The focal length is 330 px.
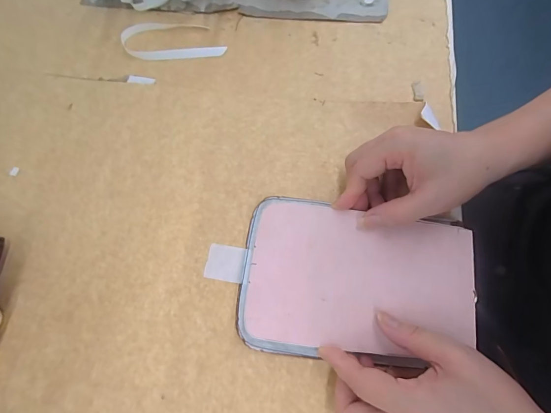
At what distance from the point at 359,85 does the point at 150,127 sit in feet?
0.72

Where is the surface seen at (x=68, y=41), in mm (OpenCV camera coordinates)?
(-237, -190, 378)

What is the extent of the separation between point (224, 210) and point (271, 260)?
0.07 m

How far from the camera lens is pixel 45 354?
0.27m

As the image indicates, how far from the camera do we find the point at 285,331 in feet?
0.86

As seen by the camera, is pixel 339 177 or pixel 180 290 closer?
pixel 180 290

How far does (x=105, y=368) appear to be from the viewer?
269 millimetres

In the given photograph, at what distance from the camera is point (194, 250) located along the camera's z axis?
0.30 meters

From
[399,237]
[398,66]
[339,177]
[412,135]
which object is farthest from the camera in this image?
[398,66]

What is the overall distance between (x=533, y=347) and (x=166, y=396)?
0.31 meters

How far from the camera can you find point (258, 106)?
34.6 cm

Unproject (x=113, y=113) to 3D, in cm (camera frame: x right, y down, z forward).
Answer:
(-16.8, -9.7, 34.4)

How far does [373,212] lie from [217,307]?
0.15 metres

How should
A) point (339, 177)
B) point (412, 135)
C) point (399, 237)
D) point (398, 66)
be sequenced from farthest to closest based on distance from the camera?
1. point (398, 66)
2. point (339, 177)
3. point (399, 237)
4. point (412, 135)

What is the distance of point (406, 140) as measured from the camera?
9.78 inches

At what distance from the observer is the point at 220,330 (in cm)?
27.7

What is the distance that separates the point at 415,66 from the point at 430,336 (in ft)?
0.88

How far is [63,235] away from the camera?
30.5cm

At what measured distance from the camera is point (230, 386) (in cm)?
26.3

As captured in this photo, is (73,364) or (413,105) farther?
(413,105)

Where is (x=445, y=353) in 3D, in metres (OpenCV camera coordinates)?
(0.113, 0.097, 0.219)

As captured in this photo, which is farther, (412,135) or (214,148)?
(214,148)

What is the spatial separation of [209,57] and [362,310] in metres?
0.30
